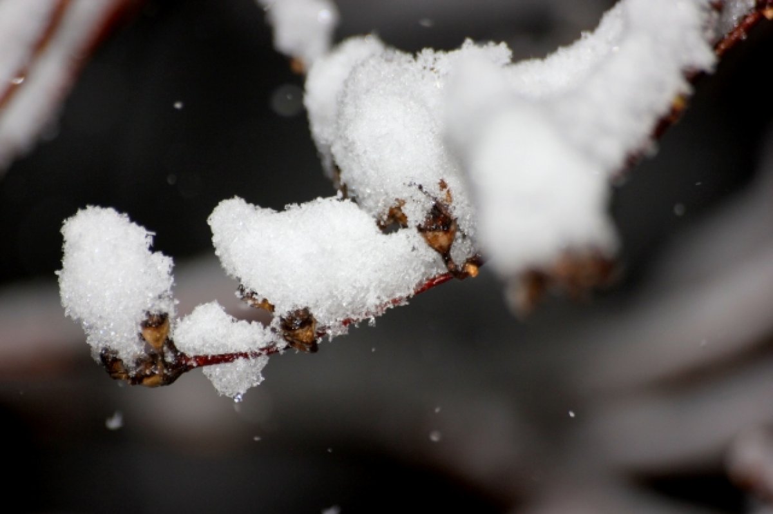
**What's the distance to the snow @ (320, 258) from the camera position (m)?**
Around 0.07m

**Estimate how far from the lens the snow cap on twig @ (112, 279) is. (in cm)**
Around 8cm

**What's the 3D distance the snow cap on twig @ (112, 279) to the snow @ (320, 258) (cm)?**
Around 2cm

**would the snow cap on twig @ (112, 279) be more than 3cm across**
No

